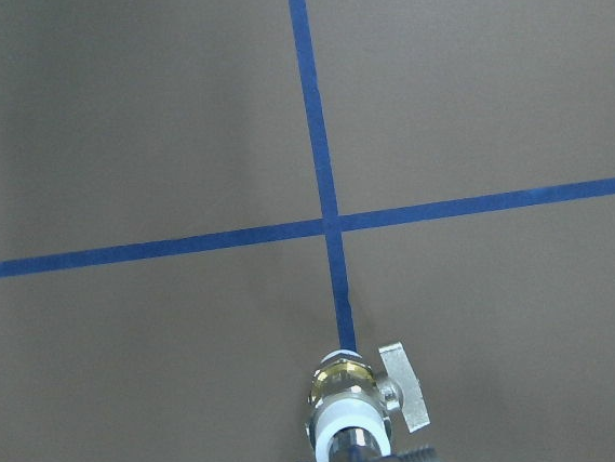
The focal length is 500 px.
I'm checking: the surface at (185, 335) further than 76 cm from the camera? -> No
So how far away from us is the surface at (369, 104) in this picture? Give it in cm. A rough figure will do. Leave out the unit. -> 30
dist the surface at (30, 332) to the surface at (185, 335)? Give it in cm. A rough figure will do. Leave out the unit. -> 10
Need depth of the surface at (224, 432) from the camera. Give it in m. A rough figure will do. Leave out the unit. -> 0.32
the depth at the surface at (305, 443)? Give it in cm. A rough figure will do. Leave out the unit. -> 32
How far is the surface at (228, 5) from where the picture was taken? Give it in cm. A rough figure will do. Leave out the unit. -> 30
